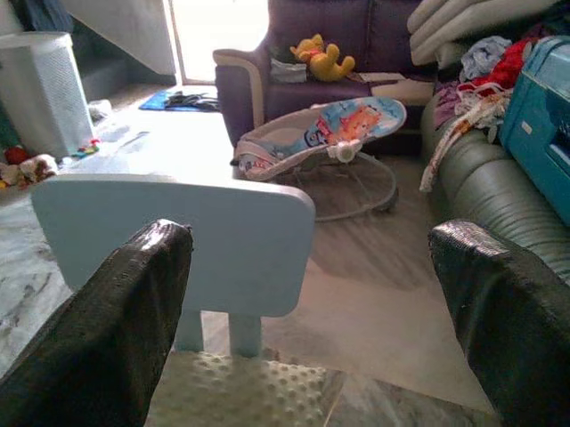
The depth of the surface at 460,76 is 125.8 centimeters.
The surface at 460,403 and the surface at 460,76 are 101.7 centimeters apart.
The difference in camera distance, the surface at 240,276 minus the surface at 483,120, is -54.7 centimeters.
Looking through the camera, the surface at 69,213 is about 46.5 centimeters away.
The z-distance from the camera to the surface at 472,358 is 8.4 centimeters.
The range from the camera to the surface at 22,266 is 122.7 centimeters.
